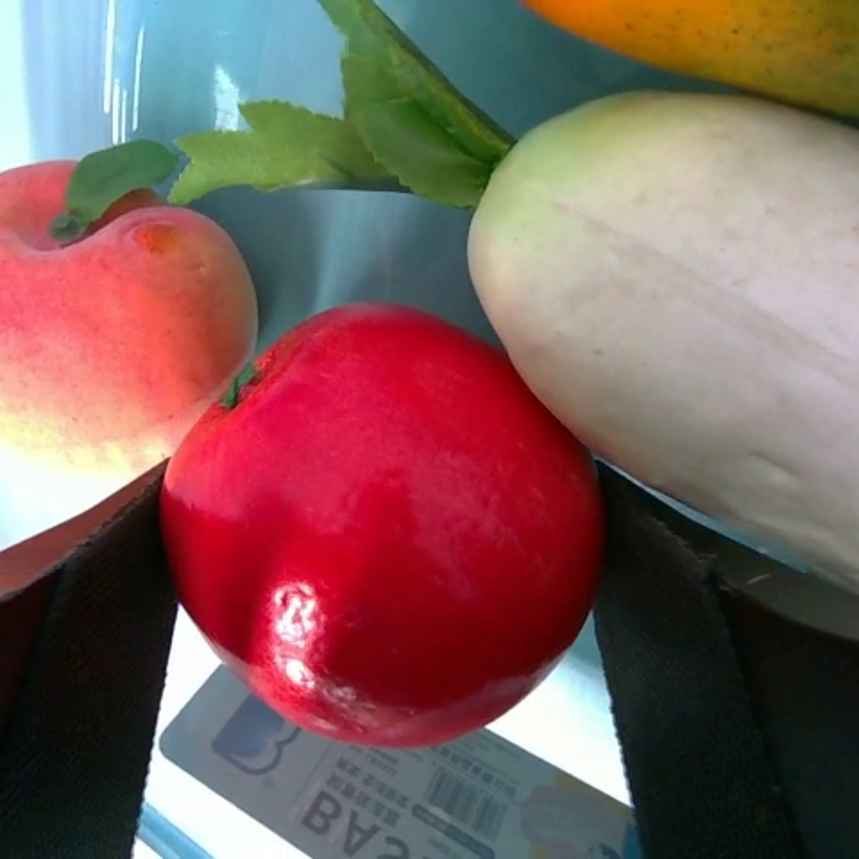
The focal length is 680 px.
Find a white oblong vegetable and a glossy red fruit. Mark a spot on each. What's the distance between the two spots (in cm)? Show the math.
White oblong vegetable: pixel (718, 339), depth ~ 8.6 cm
Glossy red fruit: pixel (380, 546), depth ~ 9.7 cm
Offset across the image ~ 5.2 cm
Depth offset = 9.7 - 8.6 = 1.1 cm
Distance = sqrt(offset across the image**2 + depth offset**2) = sqrt(5.2**2 + 1.1**2) = 5.3 cm
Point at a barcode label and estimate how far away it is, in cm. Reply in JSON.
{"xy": [416, 806], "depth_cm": 14.8}
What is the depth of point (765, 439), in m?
0.087
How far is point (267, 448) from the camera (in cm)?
10.3
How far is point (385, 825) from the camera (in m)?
0.143
